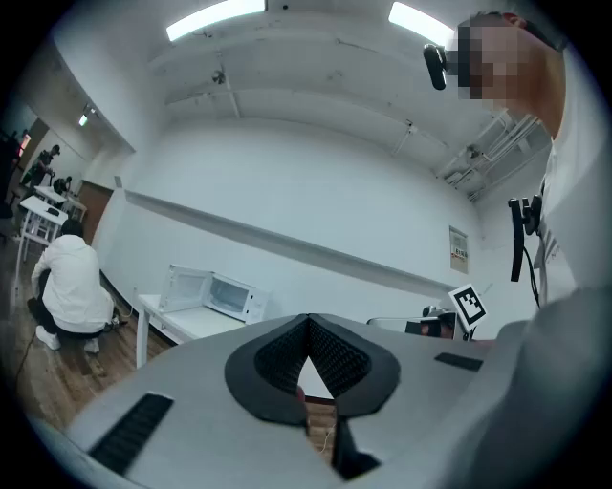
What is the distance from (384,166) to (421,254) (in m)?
1.19

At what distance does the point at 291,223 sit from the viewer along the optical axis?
1.31 meters

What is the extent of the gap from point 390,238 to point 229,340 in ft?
5.21

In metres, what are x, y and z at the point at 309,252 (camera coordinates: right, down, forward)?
(0.017, 0.093, 1.397)

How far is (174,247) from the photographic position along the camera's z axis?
1.31 metres

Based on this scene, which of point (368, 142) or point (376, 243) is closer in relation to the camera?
point (376, 243)

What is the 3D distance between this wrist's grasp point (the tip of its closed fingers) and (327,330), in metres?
0.03

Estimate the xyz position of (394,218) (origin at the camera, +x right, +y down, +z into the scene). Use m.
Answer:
(0.952, -0.273, 1.433)

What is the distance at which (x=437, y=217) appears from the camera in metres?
1.50

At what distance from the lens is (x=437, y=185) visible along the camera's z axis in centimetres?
165.9

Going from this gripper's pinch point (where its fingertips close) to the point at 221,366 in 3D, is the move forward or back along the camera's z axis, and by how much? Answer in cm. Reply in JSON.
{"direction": "back", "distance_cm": 6.6}

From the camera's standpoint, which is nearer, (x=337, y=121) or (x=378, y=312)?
(x=378, y=312)

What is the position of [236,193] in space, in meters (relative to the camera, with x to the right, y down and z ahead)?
(-0.736, -0.517, 1.368)

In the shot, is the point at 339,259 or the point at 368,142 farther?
the point at 368,142

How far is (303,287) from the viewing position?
130.3 centimetres

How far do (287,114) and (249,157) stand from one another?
0.93m

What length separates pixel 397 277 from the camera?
54.37 inches

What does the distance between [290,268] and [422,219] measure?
5.400 feet

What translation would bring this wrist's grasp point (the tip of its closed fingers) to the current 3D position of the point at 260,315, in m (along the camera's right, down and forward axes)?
(-0.322, 0.434, 0.770)

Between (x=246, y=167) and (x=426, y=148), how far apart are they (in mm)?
2391

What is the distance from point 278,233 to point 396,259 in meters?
1.18

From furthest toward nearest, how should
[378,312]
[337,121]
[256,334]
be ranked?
[337,121]
[378,312]
[256,334]

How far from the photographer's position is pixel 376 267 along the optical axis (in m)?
1.38

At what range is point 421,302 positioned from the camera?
4.330 ft

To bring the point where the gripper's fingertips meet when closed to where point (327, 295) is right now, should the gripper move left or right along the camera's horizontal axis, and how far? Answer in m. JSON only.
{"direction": "right", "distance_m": 0.179}

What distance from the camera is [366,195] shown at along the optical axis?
1471 millimetres

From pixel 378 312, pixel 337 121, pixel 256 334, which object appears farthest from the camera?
pixel 337 121
